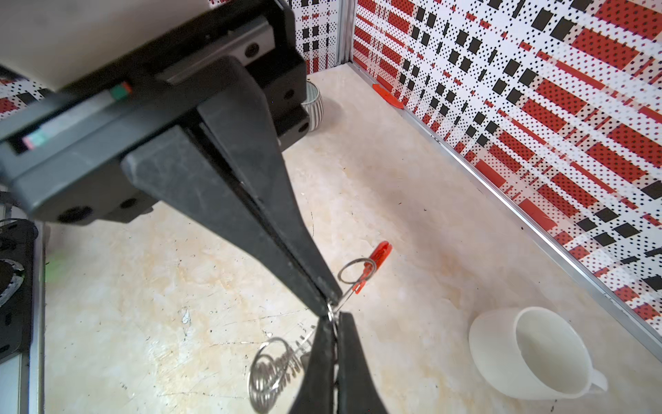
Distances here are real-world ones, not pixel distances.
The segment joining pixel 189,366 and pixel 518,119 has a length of 64 centimeters.
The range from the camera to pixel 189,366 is 29 centimeters.
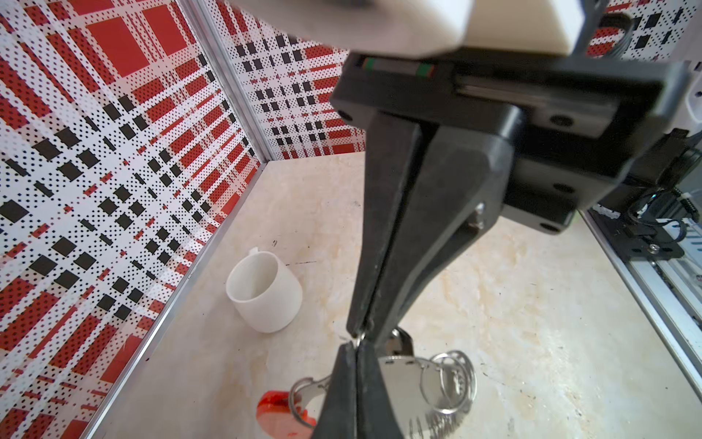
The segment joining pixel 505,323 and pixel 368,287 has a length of 32 centimeters.
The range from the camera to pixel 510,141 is 7 centimeters.
